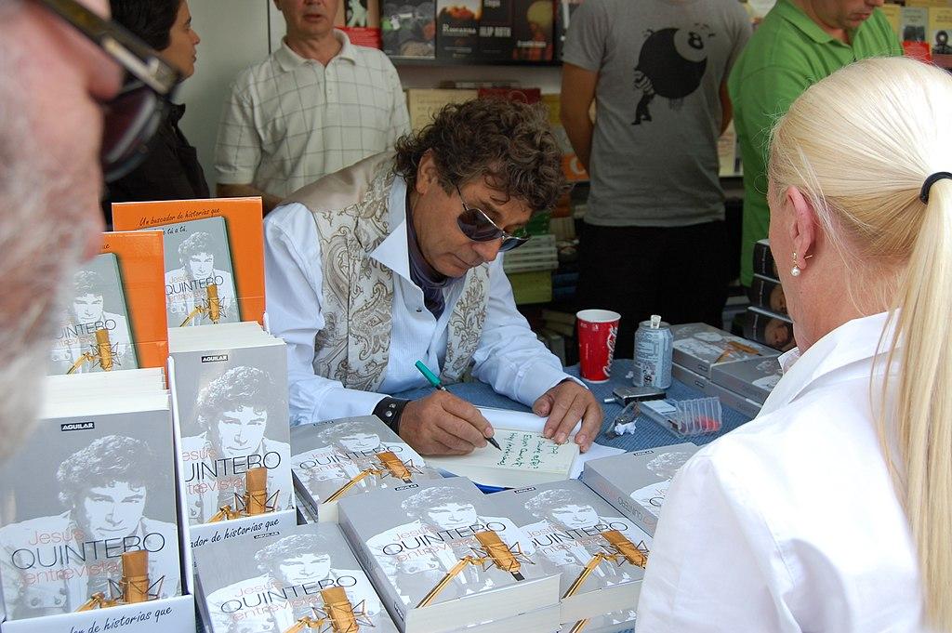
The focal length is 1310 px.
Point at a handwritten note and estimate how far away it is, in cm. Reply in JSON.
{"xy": [513, 461], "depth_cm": 176.7}
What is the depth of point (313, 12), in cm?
275.8
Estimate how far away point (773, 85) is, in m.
2.387
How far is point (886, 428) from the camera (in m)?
1.251
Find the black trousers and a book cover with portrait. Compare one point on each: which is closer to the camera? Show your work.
Black trousers: pixel (654, 275), depth ~ 284.4 cm
Book cover with portrait: pixel (444, 555), depth ~ 139.7 cm
Compare the depths: 139.7 < 284.4
Closer to the camera: book cover with portrait
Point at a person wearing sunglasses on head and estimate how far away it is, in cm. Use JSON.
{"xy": [422, 280], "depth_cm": 209.9}
